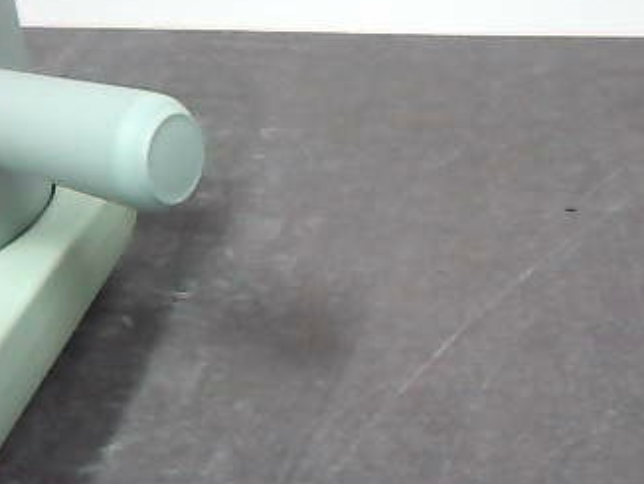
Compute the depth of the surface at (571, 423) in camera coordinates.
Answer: 11.9 in
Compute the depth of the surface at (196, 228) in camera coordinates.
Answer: 17.3 in
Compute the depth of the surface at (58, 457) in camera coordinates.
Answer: 12.0 in
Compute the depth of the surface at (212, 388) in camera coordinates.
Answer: 13.1 in
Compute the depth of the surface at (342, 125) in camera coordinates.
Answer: 21.5 in
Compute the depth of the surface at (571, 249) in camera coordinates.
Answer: 16.0 in
